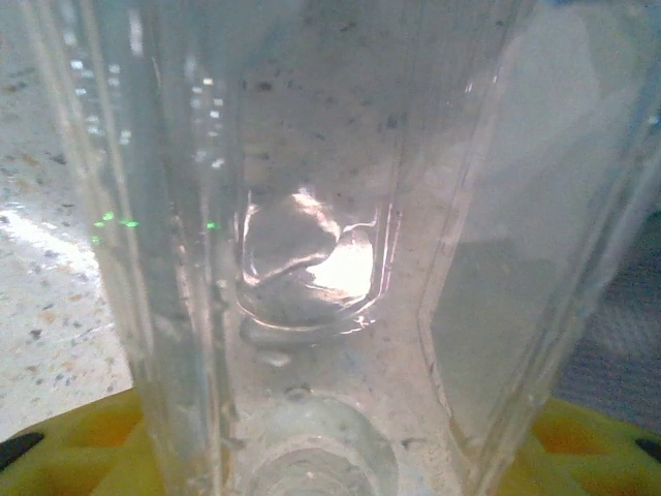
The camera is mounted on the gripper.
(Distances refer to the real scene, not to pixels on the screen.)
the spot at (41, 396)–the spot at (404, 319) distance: 4.6 inches
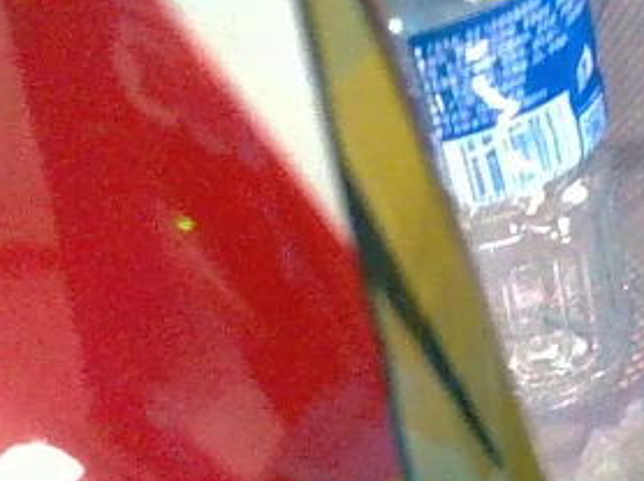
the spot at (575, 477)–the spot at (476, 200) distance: 2.9 inches
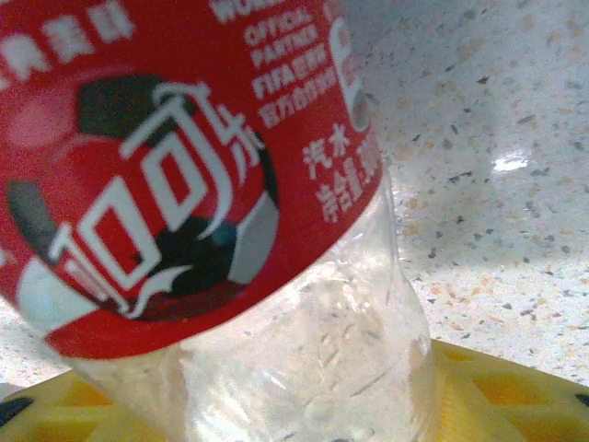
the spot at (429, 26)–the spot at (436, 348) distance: 2.8 inches
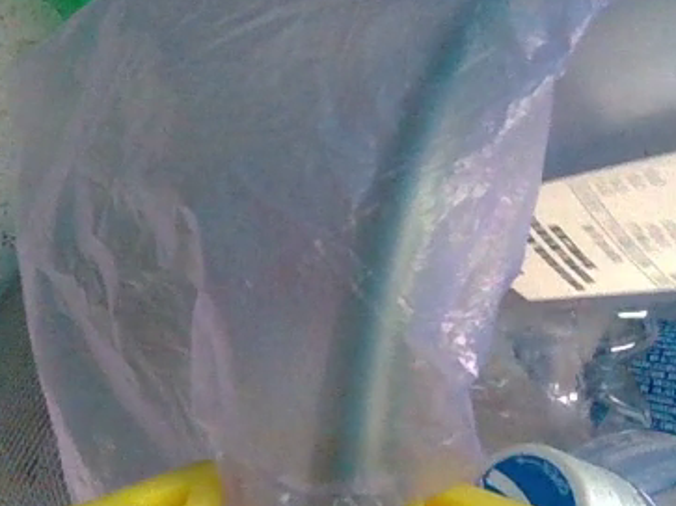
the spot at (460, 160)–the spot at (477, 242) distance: 0.3 inches
